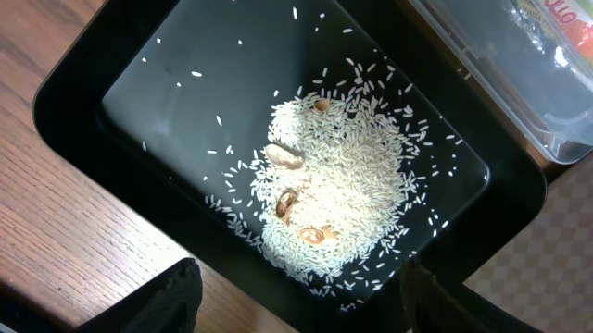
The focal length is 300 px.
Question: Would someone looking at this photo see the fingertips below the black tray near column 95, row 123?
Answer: Yes.

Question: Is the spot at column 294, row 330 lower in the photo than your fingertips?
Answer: Yes.

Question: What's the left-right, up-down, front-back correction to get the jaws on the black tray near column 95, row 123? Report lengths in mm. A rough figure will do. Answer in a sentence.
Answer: Travel 136 millimetres to the left, 11 millimetres up and 121 millimetres forward.

